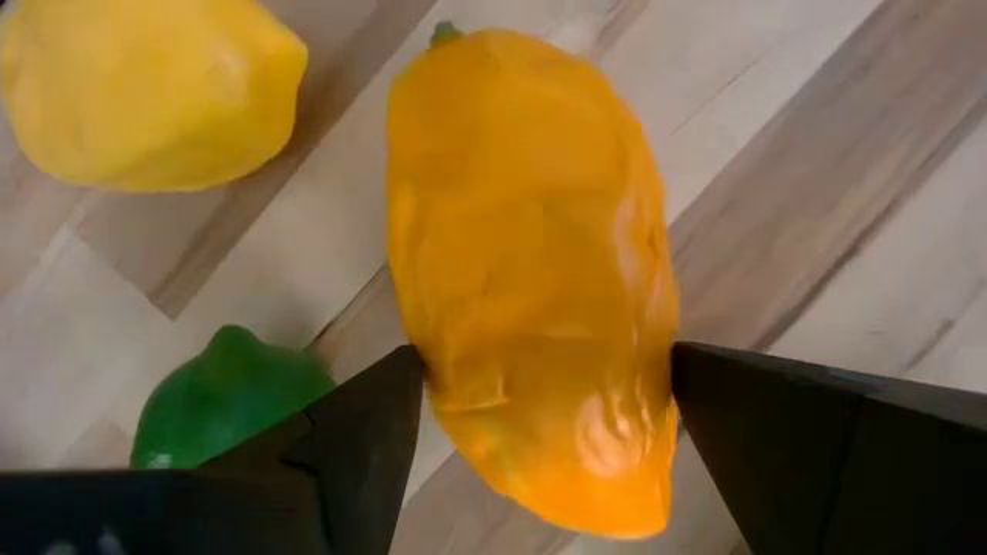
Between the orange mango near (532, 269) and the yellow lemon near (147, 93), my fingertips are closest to the orange mango.
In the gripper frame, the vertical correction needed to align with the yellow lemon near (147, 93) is 56 millimeters up.
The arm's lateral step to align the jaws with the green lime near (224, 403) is 73 millimeters left.
